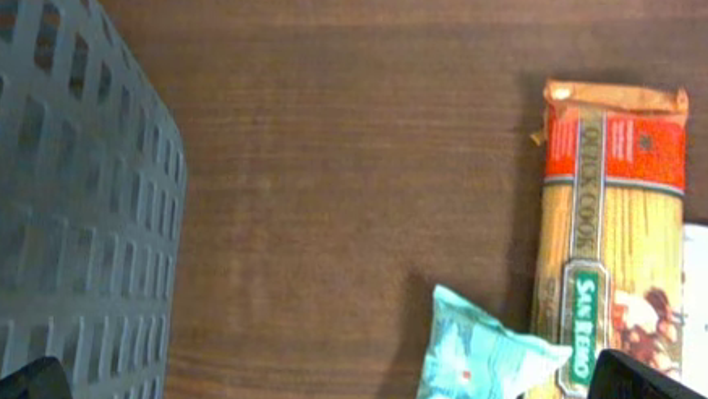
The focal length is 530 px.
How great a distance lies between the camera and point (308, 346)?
0.358m

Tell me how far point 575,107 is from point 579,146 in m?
0.029

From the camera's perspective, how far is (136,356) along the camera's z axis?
0.292 m

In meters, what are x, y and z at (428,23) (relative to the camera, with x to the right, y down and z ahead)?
(0.057, -0.135, 0.405)

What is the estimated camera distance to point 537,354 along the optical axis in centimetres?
30.8

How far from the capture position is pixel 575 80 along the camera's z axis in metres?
0.389

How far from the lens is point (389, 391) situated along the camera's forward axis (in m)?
0.349

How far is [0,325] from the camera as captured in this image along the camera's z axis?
15.8 cm

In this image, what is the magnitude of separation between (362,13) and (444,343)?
0.252 metres

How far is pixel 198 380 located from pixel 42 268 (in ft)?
0.653

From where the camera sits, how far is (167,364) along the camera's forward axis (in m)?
0.360

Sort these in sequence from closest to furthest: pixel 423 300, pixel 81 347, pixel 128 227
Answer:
pixel 81 347
pixel 128 227
pixel 423 300

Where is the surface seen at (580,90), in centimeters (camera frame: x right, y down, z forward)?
(15.4, -7.4, 36.2)

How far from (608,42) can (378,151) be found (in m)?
0.189

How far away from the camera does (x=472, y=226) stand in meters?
0.370

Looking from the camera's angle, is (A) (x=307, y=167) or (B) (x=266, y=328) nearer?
(B) (x=266, y=328)

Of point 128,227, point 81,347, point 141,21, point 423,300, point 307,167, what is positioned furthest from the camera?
point 141,21

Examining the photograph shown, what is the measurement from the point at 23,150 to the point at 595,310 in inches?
12.02

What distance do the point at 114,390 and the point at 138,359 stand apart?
38 millimetres

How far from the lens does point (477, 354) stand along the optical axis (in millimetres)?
315

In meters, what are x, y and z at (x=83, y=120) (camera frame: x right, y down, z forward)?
(-0.112, -0.033, 0.213)

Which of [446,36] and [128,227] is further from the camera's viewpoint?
[446,36]

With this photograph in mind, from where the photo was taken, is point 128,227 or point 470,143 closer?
point 128,227
